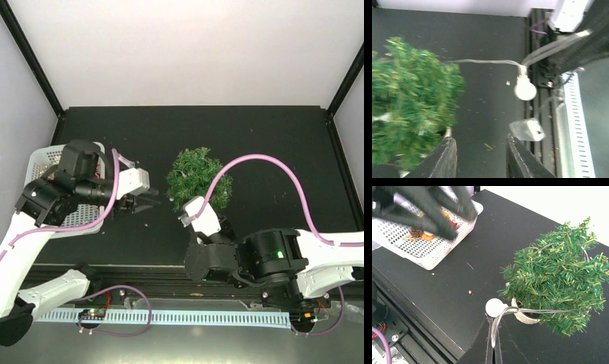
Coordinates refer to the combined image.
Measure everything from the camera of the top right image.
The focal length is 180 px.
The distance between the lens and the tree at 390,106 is 8.6 inches.
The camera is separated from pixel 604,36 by 4.6 inches.
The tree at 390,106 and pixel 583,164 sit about 16.3 inches from each other.
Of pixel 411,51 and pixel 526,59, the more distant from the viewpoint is pixel 526,59.
